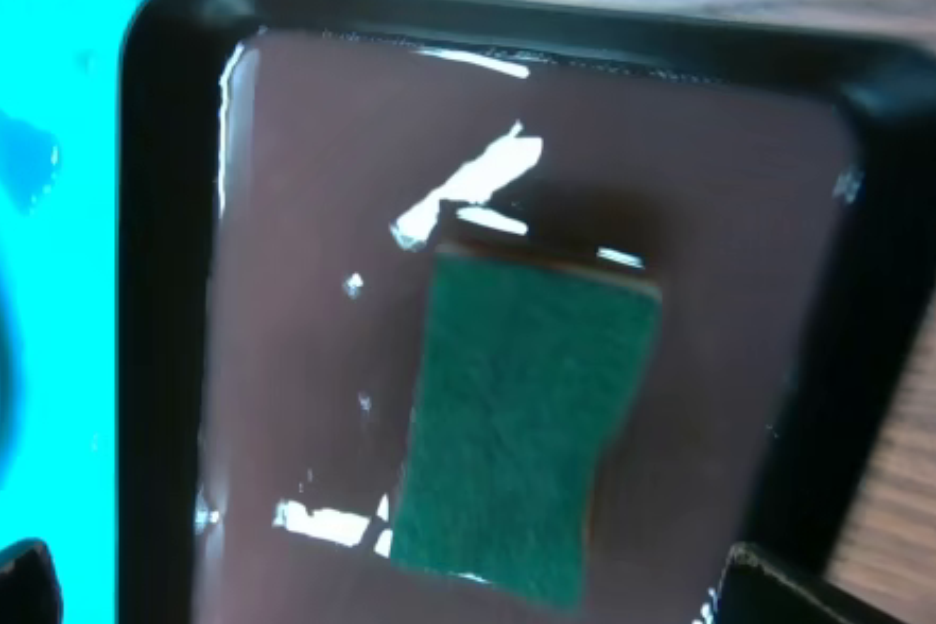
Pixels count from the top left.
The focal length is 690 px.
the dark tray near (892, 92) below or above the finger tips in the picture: above
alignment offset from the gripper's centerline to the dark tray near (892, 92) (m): right by 0.112, up by 0.056
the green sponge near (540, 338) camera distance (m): 0.175
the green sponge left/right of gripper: right
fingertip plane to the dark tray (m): 0.087
